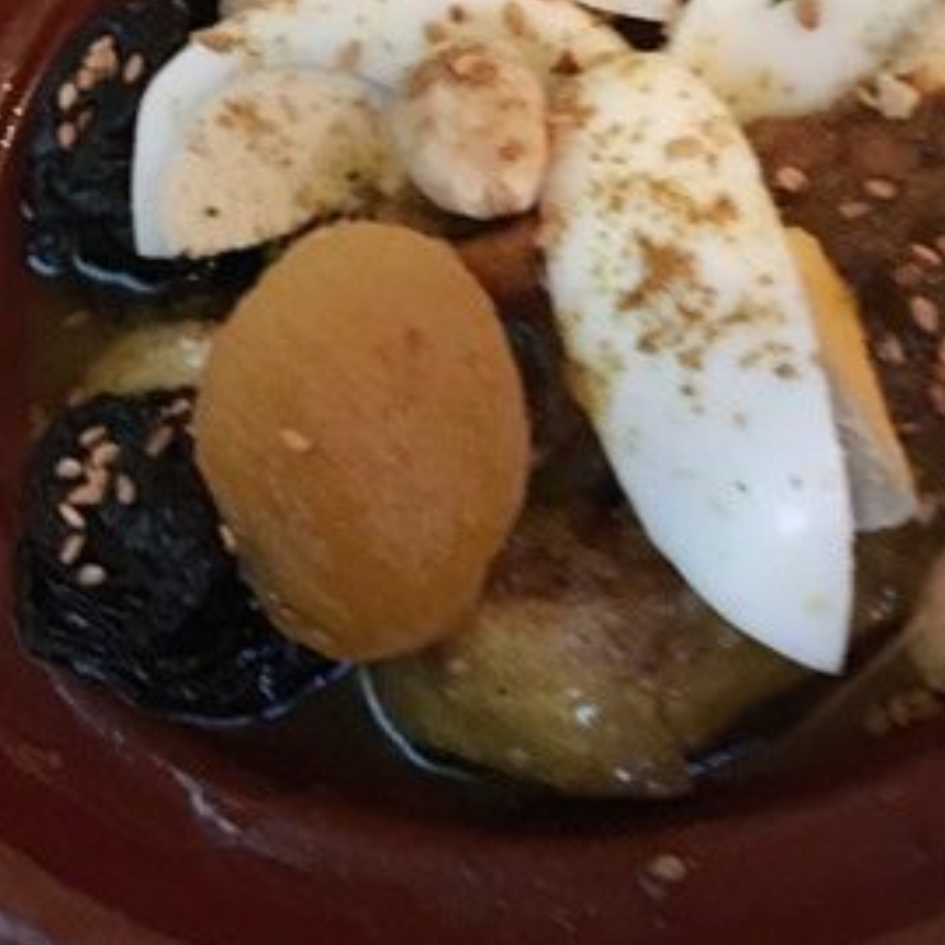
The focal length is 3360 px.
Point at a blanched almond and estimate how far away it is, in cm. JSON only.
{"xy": [474, 131], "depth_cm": 30.2}
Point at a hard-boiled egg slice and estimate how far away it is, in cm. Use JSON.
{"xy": [698, 351], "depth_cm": 29.0}
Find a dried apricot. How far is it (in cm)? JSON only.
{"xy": [365, 439], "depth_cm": 28.2}
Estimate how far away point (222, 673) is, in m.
0.30
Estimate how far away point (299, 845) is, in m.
0.29
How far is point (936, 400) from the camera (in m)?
0.29
